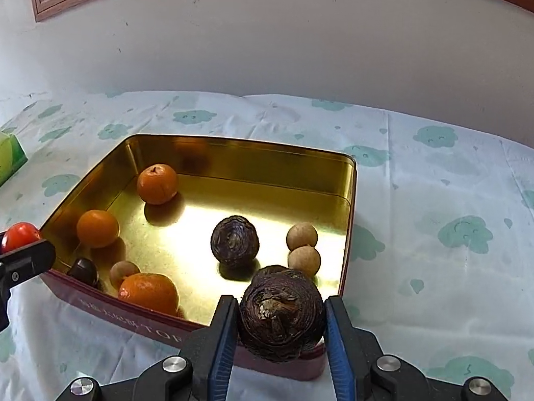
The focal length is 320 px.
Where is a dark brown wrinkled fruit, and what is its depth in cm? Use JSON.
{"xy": [282, 321], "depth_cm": 10.6}
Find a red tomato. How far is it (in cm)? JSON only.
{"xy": [22, 233], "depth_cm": 14.2}
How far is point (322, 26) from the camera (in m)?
0.47
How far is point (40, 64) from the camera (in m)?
0.67
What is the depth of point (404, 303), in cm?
21.3
